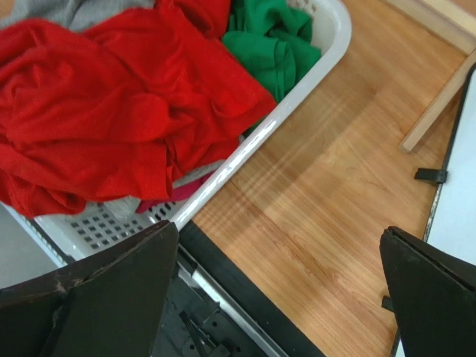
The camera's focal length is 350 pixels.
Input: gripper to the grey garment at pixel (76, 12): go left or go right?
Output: Left.
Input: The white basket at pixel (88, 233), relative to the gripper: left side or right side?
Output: Left.
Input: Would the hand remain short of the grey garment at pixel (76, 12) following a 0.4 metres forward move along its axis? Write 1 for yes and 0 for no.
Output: 0
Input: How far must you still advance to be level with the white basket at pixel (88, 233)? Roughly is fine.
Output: 11 centimetres.
